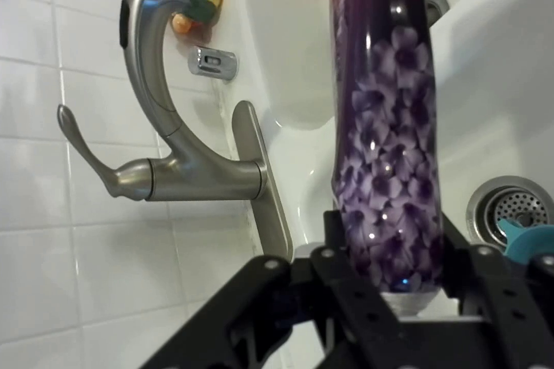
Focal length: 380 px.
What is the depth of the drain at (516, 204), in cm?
43.7
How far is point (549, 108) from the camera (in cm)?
41.4
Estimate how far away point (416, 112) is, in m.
0.13
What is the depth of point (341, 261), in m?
0.12
